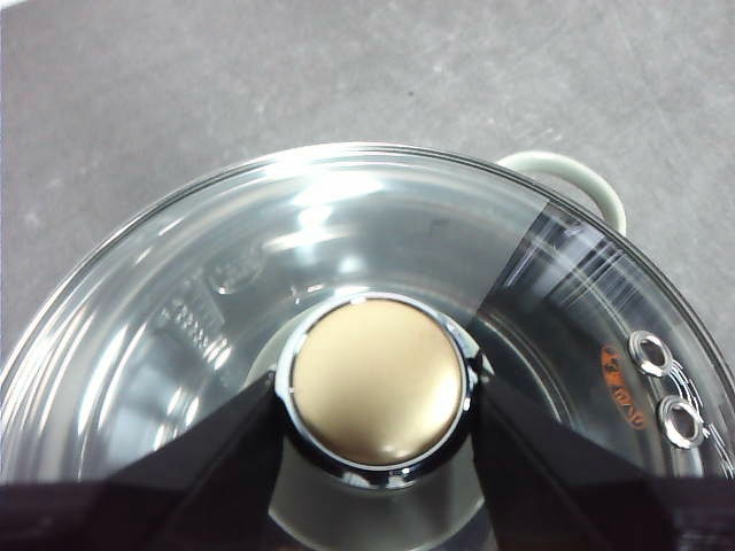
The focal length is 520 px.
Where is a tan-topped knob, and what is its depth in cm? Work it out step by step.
Position in the image: (379, 375)
Endpoints: (292, 382), (463, 382)
Size in pixels = 463 - 292 = 171 px
Real size ≈ 3.6 cm
Distance = focal length × real size / size in pixels = 520 × 3.6 / 171 = 10.9 cm
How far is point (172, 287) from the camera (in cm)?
20.6
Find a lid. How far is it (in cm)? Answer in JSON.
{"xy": [381, 264], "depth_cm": 23.0}
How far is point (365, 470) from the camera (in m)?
0.10
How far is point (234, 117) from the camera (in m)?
0.42
